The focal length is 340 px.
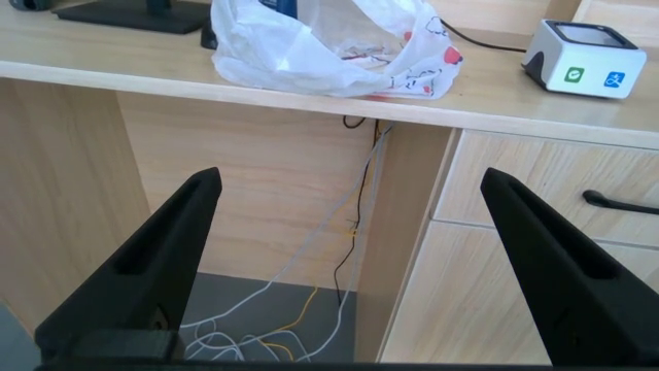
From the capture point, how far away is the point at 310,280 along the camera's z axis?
1.261m

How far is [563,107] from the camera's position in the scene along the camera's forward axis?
14.88 inches

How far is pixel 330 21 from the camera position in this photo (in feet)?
1.678

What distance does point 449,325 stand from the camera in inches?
22.14

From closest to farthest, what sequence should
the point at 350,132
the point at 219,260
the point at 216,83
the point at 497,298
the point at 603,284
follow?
the point at 603,284
the point at 216,83
the point at 497,298
the point at 350,132
the point at 219,260

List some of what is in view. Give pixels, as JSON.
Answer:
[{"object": "bag", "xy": [330, 46]}]

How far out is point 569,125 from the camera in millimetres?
341

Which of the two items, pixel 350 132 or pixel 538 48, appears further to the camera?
pixel 350 132

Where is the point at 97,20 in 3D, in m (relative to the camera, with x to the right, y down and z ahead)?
(-0.368, -0.278, 0.524)

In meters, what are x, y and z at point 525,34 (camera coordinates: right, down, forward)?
(0.436, -0.355, 0.731)

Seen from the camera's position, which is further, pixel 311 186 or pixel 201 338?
pixel 201 338

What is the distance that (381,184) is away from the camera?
88.5 cm

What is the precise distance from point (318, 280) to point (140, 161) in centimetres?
72.7

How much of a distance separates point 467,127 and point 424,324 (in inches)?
14.26

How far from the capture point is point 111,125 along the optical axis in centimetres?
90.2

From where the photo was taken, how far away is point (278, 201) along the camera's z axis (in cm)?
105.5

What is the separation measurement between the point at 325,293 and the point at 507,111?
101.0cm

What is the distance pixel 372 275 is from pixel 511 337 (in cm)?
35.8
